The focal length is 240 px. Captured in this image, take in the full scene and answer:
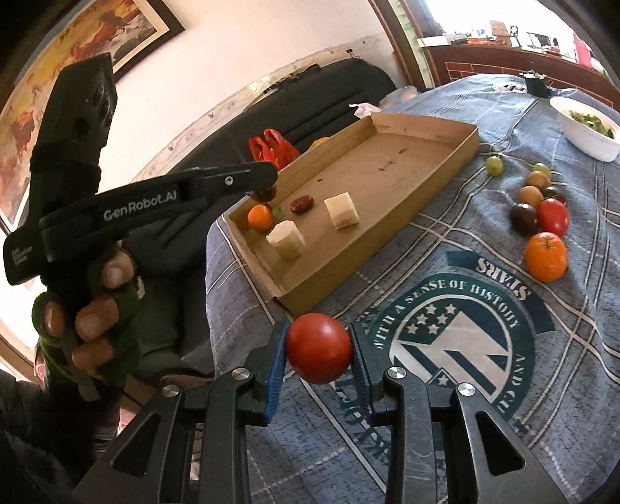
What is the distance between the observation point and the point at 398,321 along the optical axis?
0.508 feet

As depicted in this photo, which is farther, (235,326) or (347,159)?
(347,159)

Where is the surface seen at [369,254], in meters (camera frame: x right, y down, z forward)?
(0.045, -0.011, 0.199)

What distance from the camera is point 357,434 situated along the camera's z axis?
4.73 inches

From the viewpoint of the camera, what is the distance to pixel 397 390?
71mm

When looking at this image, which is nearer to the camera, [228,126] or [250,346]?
[250,346]

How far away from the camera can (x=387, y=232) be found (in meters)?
0.20

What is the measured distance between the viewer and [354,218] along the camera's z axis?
0.23 meters

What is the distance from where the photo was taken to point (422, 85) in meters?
1.21

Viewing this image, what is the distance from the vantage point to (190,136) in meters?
1.08

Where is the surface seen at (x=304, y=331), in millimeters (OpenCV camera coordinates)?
(-5, 28, 103)

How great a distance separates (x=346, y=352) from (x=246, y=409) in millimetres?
51

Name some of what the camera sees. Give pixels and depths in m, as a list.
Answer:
- red tomato (319, 348): 0.097 m
- blue tablecloth (484, 388): 0.104 m

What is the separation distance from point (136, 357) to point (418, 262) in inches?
8.97

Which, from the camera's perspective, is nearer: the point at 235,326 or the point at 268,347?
the point at 268,347

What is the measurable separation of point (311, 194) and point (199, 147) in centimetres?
110.4

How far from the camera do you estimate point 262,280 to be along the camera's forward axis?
0.19 meters

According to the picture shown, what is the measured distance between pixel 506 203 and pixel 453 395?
193 millimetres
